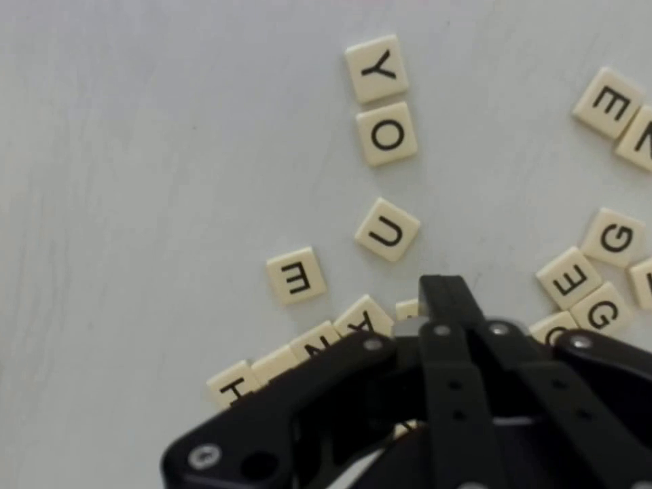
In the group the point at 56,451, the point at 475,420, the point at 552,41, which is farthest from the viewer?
the point at 56,451

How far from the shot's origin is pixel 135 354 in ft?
0.663

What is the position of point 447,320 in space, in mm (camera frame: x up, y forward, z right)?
(-20, 133, 33)

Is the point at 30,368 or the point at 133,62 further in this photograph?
the point at 30,368

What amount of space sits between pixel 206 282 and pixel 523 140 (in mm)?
129

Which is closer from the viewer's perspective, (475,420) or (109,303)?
(475,420)

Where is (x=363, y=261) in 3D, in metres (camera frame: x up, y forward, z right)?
(-0.007, 0.188, 0.014)

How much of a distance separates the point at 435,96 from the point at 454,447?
0.129 meters

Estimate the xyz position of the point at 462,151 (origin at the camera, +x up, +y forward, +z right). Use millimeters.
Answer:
(34, 177, 49)

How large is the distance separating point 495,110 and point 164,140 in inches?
4.66

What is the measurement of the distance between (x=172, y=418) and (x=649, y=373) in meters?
0.174

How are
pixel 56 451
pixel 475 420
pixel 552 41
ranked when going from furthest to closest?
pixel 56 451 > pixel 552 41 > pixel 475 420

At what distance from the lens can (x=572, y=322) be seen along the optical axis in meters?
0.188

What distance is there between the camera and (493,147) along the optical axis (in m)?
0.177

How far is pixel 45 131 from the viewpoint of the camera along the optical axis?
18.4 cm

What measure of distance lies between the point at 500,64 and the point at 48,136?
0.530ft

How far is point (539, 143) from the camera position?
0.576 ft

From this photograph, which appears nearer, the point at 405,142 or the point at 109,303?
the point at 405,142

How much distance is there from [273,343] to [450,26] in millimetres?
133

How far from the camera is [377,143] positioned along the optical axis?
176mm

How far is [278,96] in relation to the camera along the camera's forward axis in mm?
176

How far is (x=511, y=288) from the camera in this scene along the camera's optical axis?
0.188 m

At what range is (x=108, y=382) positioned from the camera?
205mm
